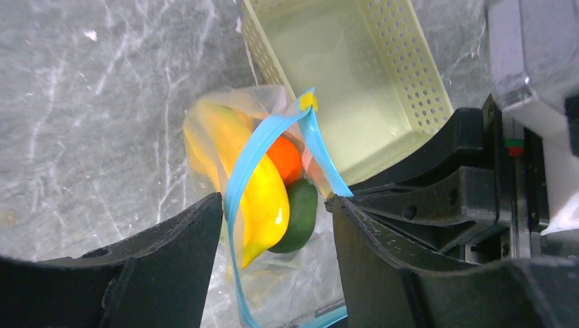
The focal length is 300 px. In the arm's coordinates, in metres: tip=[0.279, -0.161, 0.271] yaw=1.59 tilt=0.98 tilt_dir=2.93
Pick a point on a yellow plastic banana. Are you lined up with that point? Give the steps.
Yellow plastic banana: pixel (264, 205)
Spot straight below the gripper: (222, 187)
Error right in the picture ≈ 0.020 m
Error up in the picture ≈ -0.011 m
Picture right, in the arm's axes = (cos(yaw), sin(yaw)) = (cos(1.59), sin(1.59)) = (-0.019, 1.000)
Picture up, in the arm's axes = (-sin(yaw), cos(yaw)) = (-1.000, -0.019)
Move = error right × picture right + error up × picture up = 0.020 × (-0.019, 1.000) + (-0.011) × (-1.000, -0.019) = (0.011, 0.020) m
Target = tip + move = (0.279, -0.161) + (0.011, 0.020) = (0.290, -0.141) m
Length of the move = √(0.011² + 0.020²) = 0.023 m
Lined up (within 0.02 m)? 0.023 ≥ 0.02, so no
